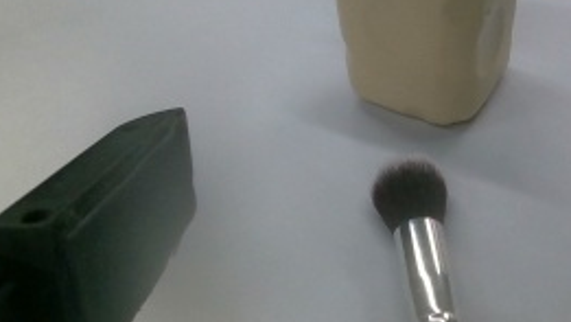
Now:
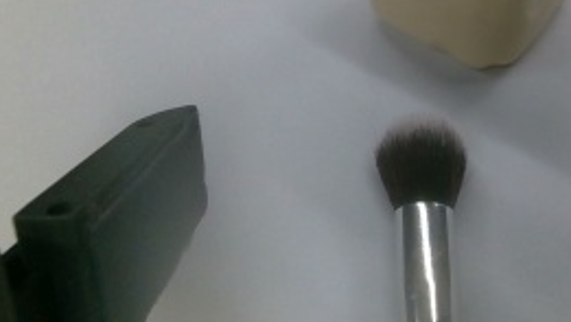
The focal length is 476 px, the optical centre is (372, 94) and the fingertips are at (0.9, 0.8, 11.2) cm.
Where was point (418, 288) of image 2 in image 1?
[421, 284]
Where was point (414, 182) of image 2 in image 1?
[407, 203]
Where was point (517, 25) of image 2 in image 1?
[470, 81]
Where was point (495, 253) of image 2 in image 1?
[482, 259]
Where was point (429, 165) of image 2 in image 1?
[418, 188]
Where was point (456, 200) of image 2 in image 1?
[443, 220]
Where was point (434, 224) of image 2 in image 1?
[428, 234]
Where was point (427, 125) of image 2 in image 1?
[412, 159]
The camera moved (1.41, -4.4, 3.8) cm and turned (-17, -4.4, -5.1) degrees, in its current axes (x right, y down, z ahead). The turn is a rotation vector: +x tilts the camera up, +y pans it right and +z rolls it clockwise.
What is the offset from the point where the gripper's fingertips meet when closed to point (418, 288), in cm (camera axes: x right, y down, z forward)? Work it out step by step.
Same point in image 1: (421, 284)
Lens distortion: small
Corrected for the turn = (421, 284) rotated by (17, 4.4, 5.1) degrees = (444, 140)
Shift in y = 140 - 288 = -148 px
Pixels from centre = 140 - 94 = 46 px
Depth = (focal length × move down - pixels from centre × move ahead) / shift = (476 × (-4.4) - 46 × 3.8) / (-148) = (-2094.4 - 174.8) / (-148) = -2269.2 / (-148) = 15.3 cm
Right of the camera = (x - centre x) × depth / focal length = (418 - 372) × 15.3 / 476 = 1.5 cm
Down from the camera = (y - centre y) × depth / focal length = (288 - 94) × 15.3 / 476 = 6.2 cm
Offset = (right, down, depth) - fingertips = (1.5, 6.2, 15.3) - (0.9, 0.8, 11.2) = (0.6, 5.4, 4.1) cm
Would the fingertips close on that exact spot? no
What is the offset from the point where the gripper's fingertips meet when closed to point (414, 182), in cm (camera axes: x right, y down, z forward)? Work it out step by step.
Same point in image 1: (407, 203)
Lens distortion: small
Corrected for the turn = (407, 203) rotated by (17, 4.4, 5.1) degrees = (440, 65)
Shift in y = 65 - 182 = -117 px
Pixels from centre = 65 - 94 = -29 px
Depth = (focal length × move down - pixels from centre × move ahead) / shift = (476 × (-4.4) - (-29) × 3.8) / (-117) = (-2094.4 - (-110.2)) / (-117) = -1984.2 / (-117) = 17.0 cm
Right of the camera = (x - centre x) × depth / focal length = (414 - 372) × 17.0 / 476 = 1.5 cm
Down from the camera = (y - centre y) × depth / focal length = (182 - 94) × 17.0 / 476 = 3.1 cm
Offset = (right, down, depth) - fingertips = (1.5, 3.1, 17.0) - (0.9, 0.8, 11.2) = (0.6, 2.3, 5.8) cm
Would the fingertips close on that exact spot? no
